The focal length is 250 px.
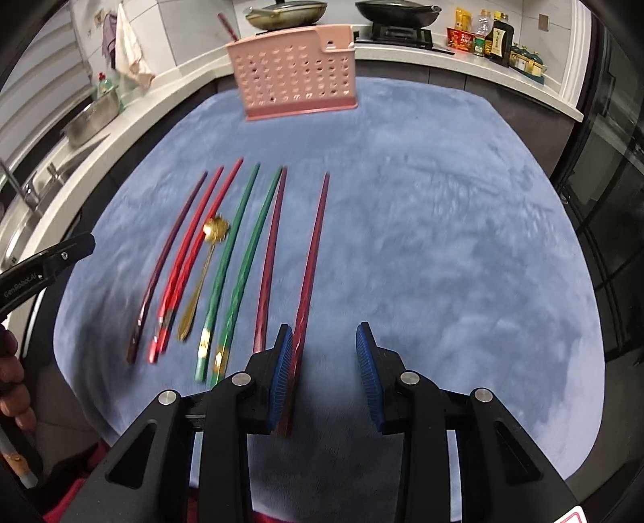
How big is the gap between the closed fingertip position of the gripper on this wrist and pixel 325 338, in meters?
0.040

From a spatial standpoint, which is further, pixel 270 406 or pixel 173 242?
pixel 173 242

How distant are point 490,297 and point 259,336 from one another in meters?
0.180

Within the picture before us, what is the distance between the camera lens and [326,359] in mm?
160

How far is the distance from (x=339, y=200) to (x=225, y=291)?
0.132 m

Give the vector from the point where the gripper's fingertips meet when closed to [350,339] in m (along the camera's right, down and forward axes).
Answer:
(0.017, 0.011, 0.036)

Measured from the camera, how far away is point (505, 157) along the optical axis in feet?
0.848

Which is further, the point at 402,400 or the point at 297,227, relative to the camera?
the point at 297,227

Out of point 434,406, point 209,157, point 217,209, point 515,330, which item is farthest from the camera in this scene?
point 209,157

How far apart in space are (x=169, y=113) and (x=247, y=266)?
583 mm

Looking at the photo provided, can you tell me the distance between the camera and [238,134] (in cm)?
33.0

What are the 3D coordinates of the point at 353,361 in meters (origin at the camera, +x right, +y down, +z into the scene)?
(0.020, 0.060, 0.157)

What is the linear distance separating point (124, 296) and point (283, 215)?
0.637ft

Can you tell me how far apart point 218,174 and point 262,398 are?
282mm

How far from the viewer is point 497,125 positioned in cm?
31.1

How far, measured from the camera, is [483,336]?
5.99 inches

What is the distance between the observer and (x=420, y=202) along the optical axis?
0.222 metres

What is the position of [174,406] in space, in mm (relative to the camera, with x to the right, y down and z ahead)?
(-47, 43, 60)

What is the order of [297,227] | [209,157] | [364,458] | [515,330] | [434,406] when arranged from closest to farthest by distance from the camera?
[434,406]
[364,458]
[515,330]
[297,227]
[209,157]

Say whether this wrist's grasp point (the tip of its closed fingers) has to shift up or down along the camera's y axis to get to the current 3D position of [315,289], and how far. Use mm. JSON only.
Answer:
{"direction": "up", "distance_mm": 23}

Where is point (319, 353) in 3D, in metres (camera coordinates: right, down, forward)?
(-0.003, 0.056, 0.163)

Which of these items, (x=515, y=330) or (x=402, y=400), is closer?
(x=402, y=400)

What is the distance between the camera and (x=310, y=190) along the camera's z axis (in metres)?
0.243

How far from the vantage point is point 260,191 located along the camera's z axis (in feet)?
0.824

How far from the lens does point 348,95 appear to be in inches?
12.61

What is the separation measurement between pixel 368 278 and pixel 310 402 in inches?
3.91

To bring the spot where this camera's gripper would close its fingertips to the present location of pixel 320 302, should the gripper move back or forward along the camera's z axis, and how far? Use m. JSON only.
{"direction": "forward", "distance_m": 0.053}
